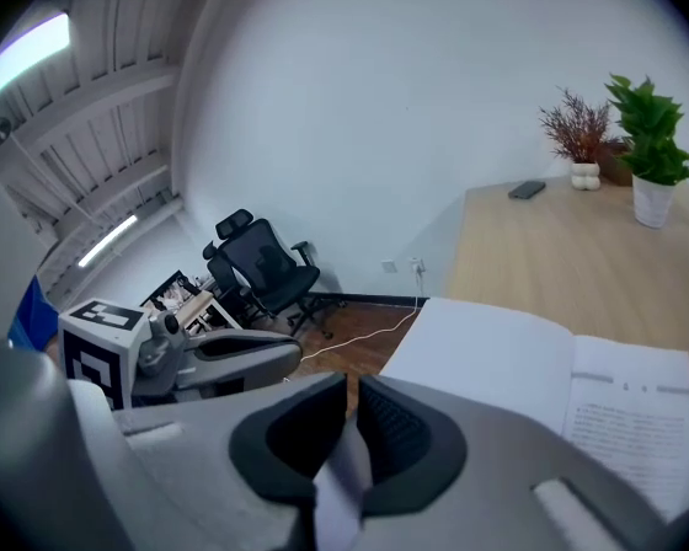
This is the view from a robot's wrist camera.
Input: How far off is the spot at pixel (203, 294) from whoever took this picture? I need it in feet. Round it.
Output: Roughly 6 ft.
Input: From the camera, how far is the spot at pixel (362, 349)? I need it in feet. Round it.
Output: That's 4 ft.
Input: How far into the scene is the spot at pixel (209, 198), counting from the camera? I need it in feet. Round it.
Output: Looks like 7 ft.
Input: How far from the camera would you say the spot at pixel (398, 246) is? I need it in feet. Round it.
Output: It's 3 ft away.
Input: Can you tell how far the spot at pixel (369, 214) is from the camera? I need it in feet. Round it.
Output: The spot at pixel (369, 214) sits about 3 ft away.
Input: distance from camera to the spot at pixel (262, 309)? I need it in feet. Round it.
Output: It's 5 ft away.
Input: Now find how far the spot at pixel (362, 349) is from the spot at pixel (262, 309). I need it in feet. Round it.
Output: My estimate is 3 ft.
Input: If you measured straight from the spot at pixel (191, 364) to the spot at pixel (209, 198) with a ruler, what would you get? I need it in feet. Round it.
Output: I'd say 9 ft.
